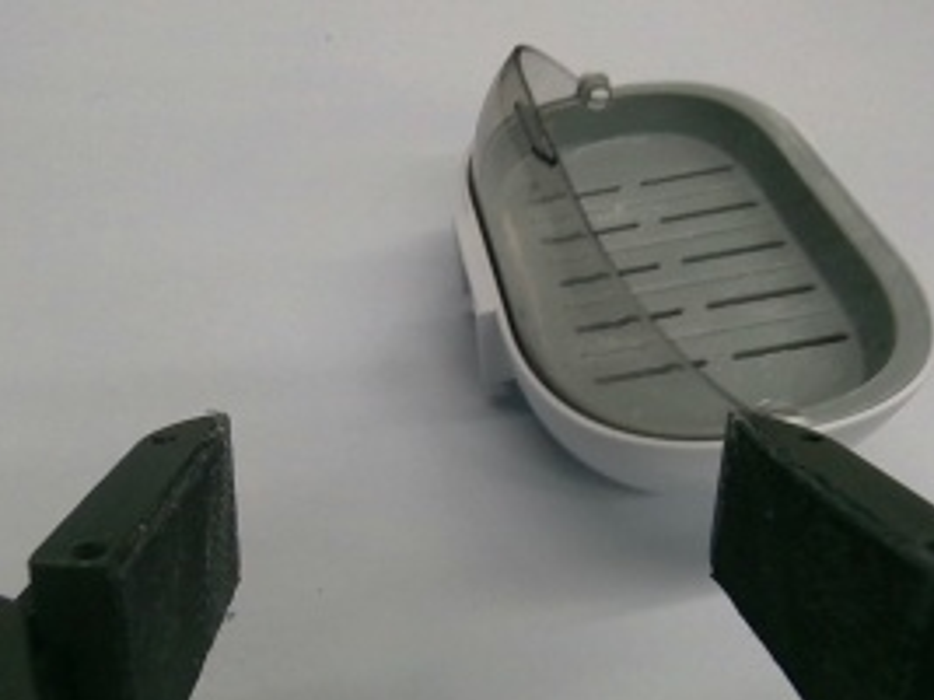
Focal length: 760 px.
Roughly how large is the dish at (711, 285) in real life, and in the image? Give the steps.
Real span: about 10.3 cm
Edge pixels: (458, 240), (930, 342)
Span in the image = sqrt((930 - 458)^2 + (342 - 240)^2) = 483 px
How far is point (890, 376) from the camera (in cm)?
14.6
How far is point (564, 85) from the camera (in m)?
0.214
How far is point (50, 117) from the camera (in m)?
0.255
